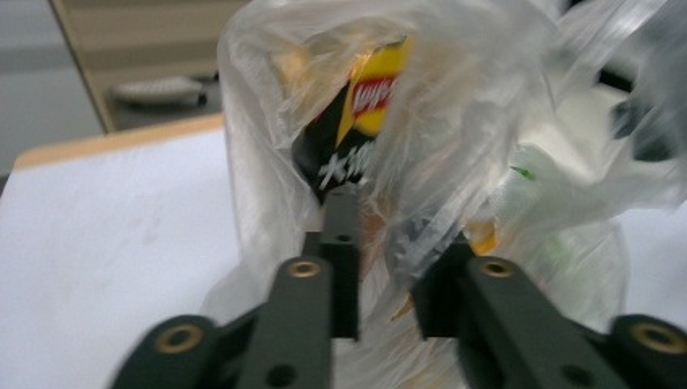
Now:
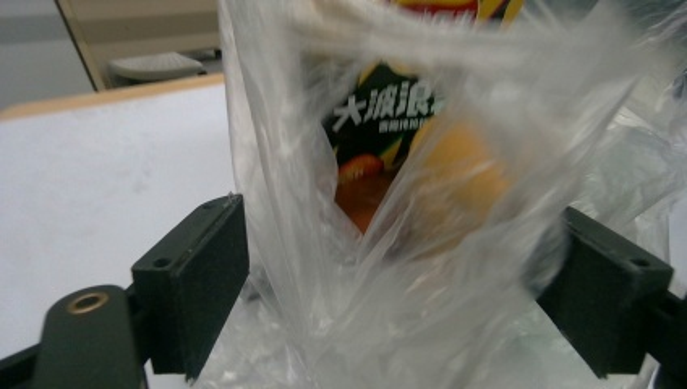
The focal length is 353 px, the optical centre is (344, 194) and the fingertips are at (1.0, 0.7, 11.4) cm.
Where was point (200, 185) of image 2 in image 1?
[204, 234]
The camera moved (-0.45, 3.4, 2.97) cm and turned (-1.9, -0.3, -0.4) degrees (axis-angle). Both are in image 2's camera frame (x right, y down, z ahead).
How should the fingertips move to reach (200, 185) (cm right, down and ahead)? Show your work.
In image 1: (204, 234)
Lens distortion: small
Without the rotation = (204, 234) rotated by (1.9, 0.3, 0.4) degrees = (206, 221)
Shift in y = 221 − 185 = 36 px
Pixels from centre = 221 − 194 = 27 px
Depth = (focal length × move down − pixels from centre × move ahead) ÷ shift = (353 × 3.4 − 27 × 2.97) ÷ 36 = (1200.2 − 80.19) ÷ 36 = 1120.01 ÷ 36 = 31.1 cm
Right of the camera = (x − centre x) × depth ÷ focal length = (200 − 344) × 31.1 ÷ 353 = -12.7 cm
Down from the camera = (y − centre y) × depth ÷ focal length = (185 − 194) × 31.1 ÷ 353 = -0.8 cm
Offset = (right, down, depth) − fingertips = (-12.7, -0.8, 31.1) − (1.0, 0.7, 11.4) = (-13.7, -1.5, 19.7) cm
If I closed now, would that point be between the fingertips? no
